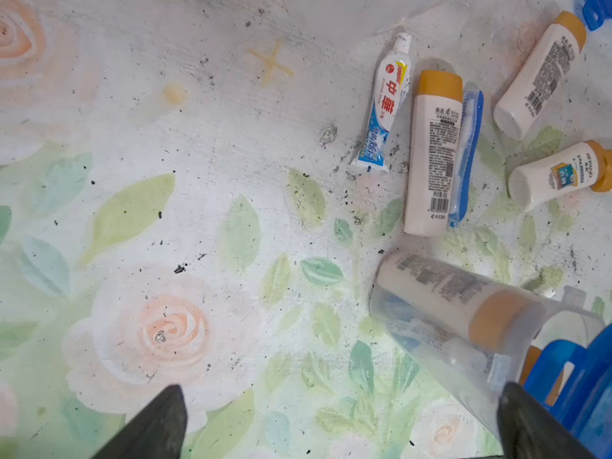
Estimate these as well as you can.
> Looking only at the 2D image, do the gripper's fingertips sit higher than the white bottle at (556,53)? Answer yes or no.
No
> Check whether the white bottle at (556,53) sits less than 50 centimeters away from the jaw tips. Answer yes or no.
Yes
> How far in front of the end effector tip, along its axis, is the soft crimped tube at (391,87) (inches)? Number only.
8.2
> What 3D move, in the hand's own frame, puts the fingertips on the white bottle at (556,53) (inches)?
right: 7.2, up: 2.2, forward: 10.8
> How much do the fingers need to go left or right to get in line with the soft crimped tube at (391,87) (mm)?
right: 33
